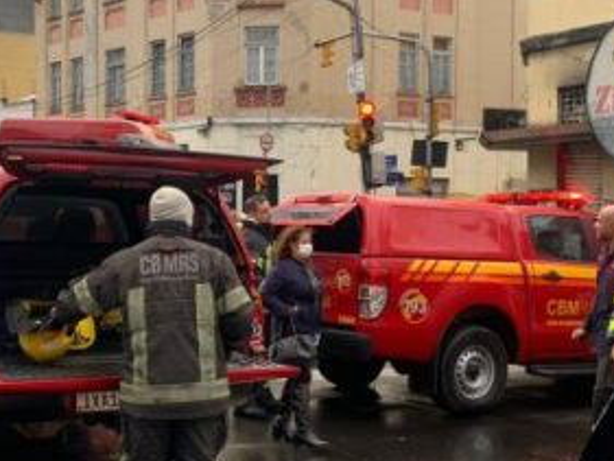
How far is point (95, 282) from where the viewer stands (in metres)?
5.20

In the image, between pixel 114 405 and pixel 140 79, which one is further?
pixel 140 79

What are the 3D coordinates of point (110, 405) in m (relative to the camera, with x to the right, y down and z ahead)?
(-1.01, 0.90, 6.02)

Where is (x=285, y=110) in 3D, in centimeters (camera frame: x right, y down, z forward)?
(-65, -351, 3473)

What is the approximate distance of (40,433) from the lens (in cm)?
737

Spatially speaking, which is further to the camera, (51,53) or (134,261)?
(51,53)

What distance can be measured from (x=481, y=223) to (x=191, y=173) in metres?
3.77

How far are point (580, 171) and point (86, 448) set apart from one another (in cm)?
1642

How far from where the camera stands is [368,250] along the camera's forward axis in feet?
30.2

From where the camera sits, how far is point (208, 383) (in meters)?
5.21

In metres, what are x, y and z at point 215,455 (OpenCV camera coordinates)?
(-0.41, 1.02, 5.32)

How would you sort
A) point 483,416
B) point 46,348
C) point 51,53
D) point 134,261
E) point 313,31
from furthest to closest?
point 51,53 > point 313,31 > point 483,416 > point 46,348 > point 134,261

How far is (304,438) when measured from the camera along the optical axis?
8189mm

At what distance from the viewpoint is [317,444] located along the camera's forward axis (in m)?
8.16

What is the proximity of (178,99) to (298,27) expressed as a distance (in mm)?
4699

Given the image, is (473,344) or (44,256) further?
(473,344)

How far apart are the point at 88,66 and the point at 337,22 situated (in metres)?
10.4

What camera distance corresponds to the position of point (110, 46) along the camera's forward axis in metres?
40.4

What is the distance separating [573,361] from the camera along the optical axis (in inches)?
399

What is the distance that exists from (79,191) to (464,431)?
352cm

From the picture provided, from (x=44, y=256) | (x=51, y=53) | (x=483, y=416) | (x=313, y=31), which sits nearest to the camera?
(x=44, y=256)

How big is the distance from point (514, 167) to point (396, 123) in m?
4.29

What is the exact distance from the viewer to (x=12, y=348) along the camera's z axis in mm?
6864
